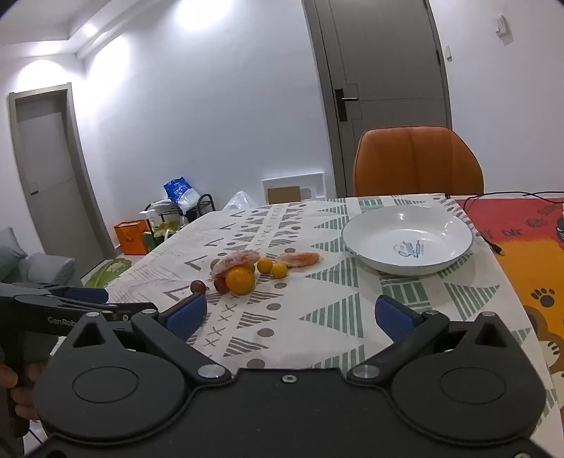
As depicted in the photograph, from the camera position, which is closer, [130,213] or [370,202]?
[370,202]

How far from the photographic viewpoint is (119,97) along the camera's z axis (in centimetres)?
186.0

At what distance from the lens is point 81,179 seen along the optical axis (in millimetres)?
2080

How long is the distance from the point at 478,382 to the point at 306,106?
1857mm

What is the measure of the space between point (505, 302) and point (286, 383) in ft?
1.021

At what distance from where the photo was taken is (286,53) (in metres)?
1.518

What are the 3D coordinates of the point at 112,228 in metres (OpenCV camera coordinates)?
(-1.962, -0.048, 2.449)

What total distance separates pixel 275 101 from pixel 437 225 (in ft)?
5.310

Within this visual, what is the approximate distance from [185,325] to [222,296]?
276mm

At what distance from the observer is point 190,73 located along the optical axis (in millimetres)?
1685

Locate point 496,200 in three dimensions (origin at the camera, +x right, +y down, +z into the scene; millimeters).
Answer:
(513, -78, 503)

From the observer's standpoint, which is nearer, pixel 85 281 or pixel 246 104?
pixel 246 104

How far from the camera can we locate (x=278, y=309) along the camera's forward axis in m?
0.322

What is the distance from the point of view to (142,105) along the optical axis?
1865 millimetres

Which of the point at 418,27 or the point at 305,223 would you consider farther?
the point at 418,27

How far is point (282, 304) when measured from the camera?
0.330m

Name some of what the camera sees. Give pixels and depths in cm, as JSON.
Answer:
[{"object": "red mat", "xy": [511, 226], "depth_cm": 38.9}, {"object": "white bowl", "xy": [408, 248], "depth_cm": 38.7}]

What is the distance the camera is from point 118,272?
2050 millimetres
